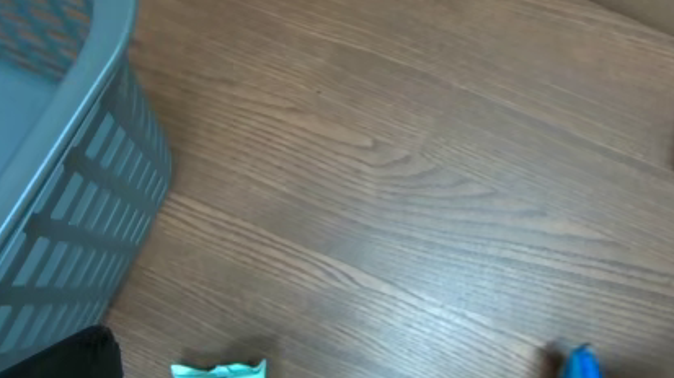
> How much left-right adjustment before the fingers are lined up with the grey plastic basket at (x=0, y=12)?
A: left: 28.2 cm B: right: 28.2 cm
A: left: 28.2 cm
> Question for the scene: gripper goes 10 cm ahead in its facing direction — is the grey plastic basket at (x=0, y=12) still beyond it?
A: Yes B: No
A: Yes
